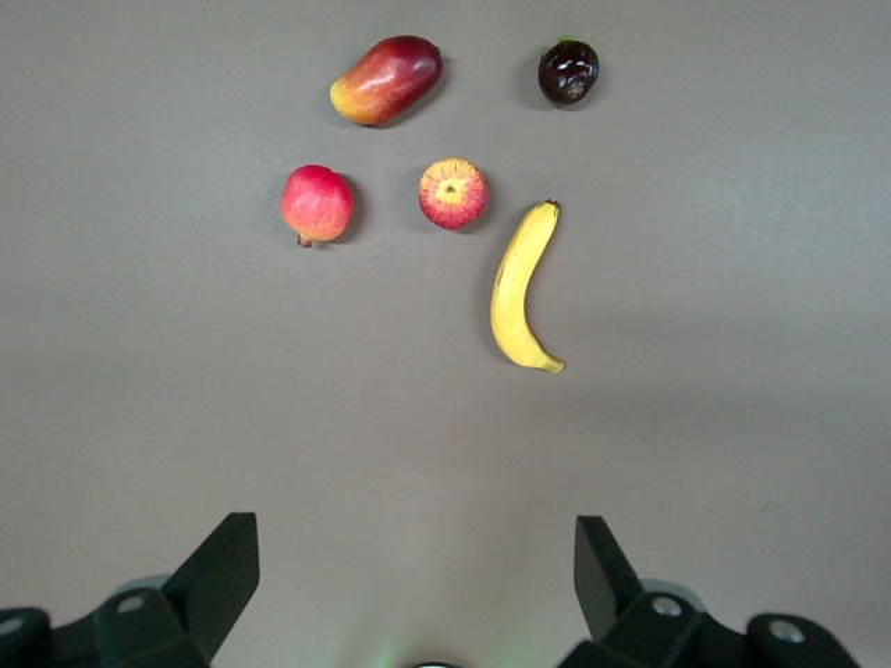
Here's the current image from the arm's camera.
the banana fingertip range: 449 millimeters
